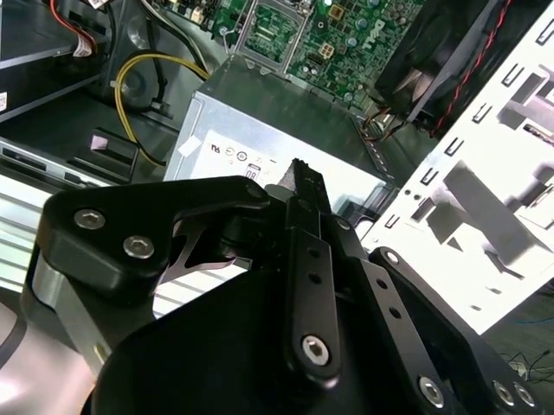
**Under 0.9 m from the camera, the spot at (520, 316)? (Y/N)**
N.

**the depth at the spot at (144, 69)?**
0.338 m.

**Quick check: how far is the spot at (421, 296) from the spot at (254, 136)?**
0.143 m.

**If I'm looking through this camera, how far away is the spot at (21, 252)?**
0.258 m.

